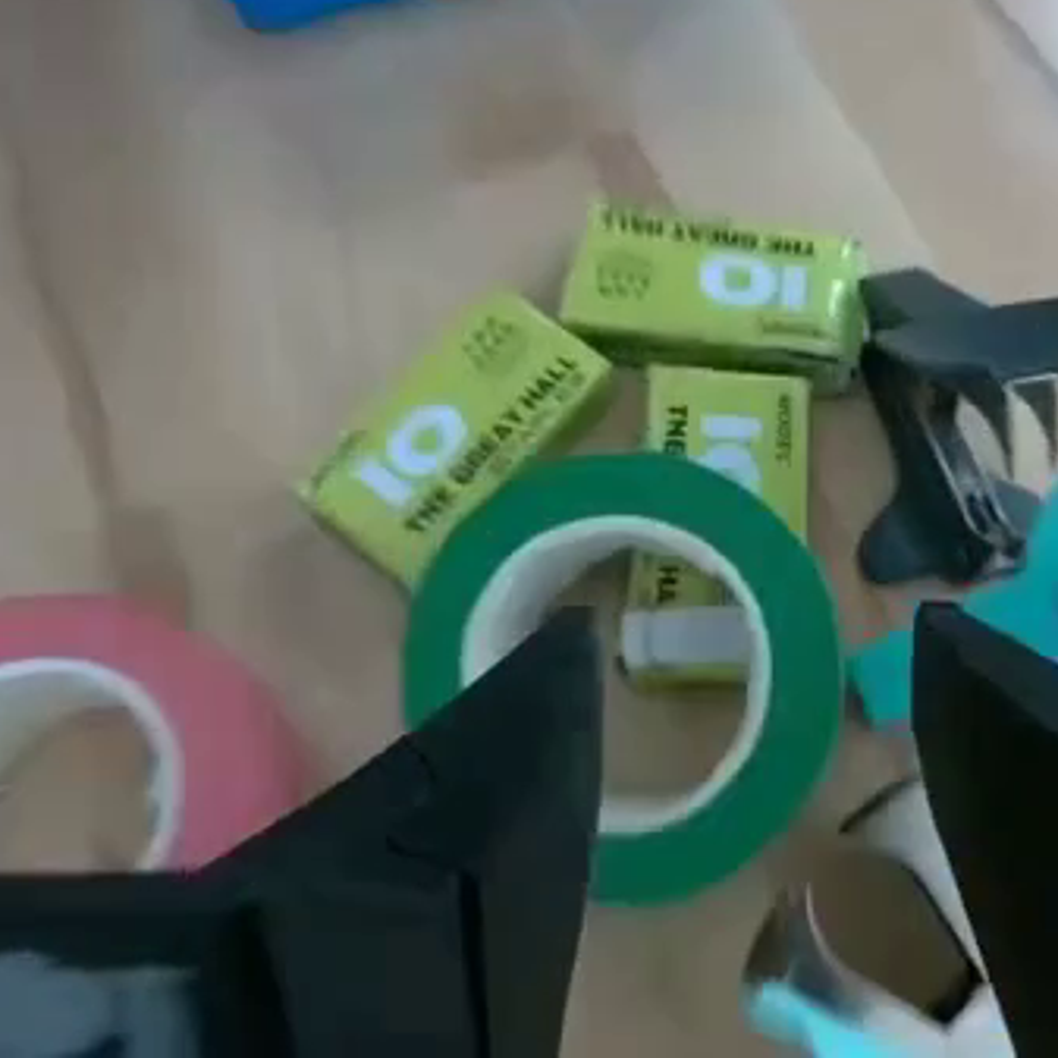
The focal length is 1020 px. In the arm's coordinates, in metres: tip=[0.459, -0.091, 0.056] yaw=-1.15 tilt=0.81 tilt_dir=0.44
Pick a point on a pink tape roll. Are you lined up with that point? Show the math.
Pink tape roll: at (36, 660)
Where the gripper would land, going straight down: (766, 732)
Error right in the picture ≈ -0.106 m
Error up in the picture ≈ 0.010 m
Picture right, in the arm's axes = (cos(yaw), sin(yaw)) = (cos(-1.15), sin(-1.15)) = (0.408, -0.913)
Picture up, in the arm's axes = (-sin(yaw), cos(yaw)) = (0.913, 0.408)
Move = error right · picture right + error up · picture up = -0.106 · (0.408, -0.913) + 0.010 · (0.913, 0.408) = (-0.034, 0.101) m
New position = tip + move = (0.459, -0.091) + (-0.034, 0.101) = (0.425, 0.010) m
Distance to move = √((-0.034)² + 0.101²) = 0.107 m
Lined up (within 0.02 m)? 0.107 ≥ 0.02, so no
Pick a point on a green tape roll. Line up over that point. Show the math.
Green tape roll: at (585, 507)
Where the gripper would land, going straight down: (766, 732)
Error right in the picture ≈ -0.025 m
Error up in the picture ≈ 0.032 m
Picture right, in the arm's axes = (cos(yaw), sin(yaw)) = (cos(-1.15), sin(-1.15)) = (0.408, -0.913)
Picture up, in the arm's axes = (-sin(yaw), cos(yaw)) = (0.913, 0.408)
Move = error right · picture right + error up · picture up = -0.025 · (0.408, -0.913) + 0.032 · (0.913, 0.408) = (0.019, 0.036) m
New position = tip + move = (0.459, -0.091) + (0.019, 0.036) = (0.478, -0.055) m
Distance to move = √(0.019² + 0.036²) = 0.041 m
Already lined up (within 0.02 m)? 0.041 ≥ 0.02, so no
